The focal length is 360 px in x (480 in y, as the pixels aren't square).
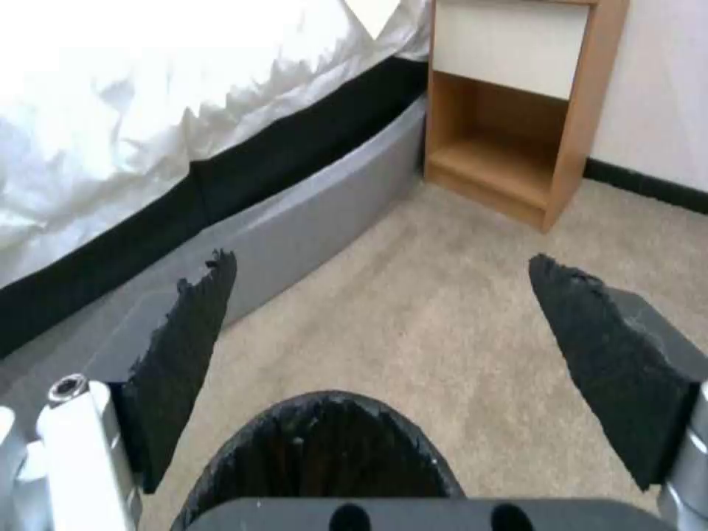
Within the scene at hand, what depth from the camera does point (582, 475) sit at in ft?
1.872

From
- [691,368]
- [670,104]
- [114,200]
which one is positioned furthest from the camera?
[670,104]

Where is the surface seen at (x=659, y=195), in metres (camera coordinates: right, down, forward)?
(0.866, -0.154, 1.016)

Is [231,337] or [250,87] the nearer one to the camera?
[250,87]

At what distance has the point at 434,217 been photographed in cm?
104.7

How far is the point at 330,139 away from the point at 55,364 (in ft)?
2.089

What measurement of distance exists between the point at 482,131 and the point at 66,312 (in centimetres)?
119.2

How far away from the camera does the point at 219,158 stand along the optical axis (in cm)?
68.9

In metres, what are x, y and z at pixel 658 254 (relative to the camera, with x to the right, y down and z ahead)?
(0.751, -0.023, 0.885)

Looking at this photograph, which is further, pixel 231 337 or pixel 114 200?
pixel 231 337

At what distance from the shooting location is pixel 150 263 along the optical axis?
0.672 m

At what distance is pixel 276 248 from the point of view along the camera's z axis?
819 millimetres

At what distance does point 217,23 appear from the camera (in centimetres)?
58.8

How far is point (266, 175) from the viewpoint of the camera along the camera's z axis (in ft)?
2.536

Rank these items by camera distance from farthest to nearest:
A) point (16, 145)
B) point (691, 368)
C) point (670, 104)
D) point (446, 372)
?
point (670, 104) > point (446, 372) > point (16, 145) > point (691, 368)

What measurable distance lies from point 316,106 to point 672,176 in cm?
98.4

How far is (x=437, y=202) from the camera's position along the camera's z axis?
109.6cm

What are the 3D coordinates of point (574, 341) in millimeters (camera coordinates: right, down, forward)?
(63, 16, 103)

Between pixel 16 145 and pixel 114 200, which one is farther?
pixel 114 200

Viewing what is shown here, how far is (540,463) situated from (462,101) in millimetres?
883

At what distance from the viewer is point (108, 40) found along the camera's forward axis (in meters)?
0.484

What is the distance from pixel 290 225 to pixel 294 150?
12.7 cm

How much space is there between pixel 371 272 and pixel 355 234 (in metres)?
0.113
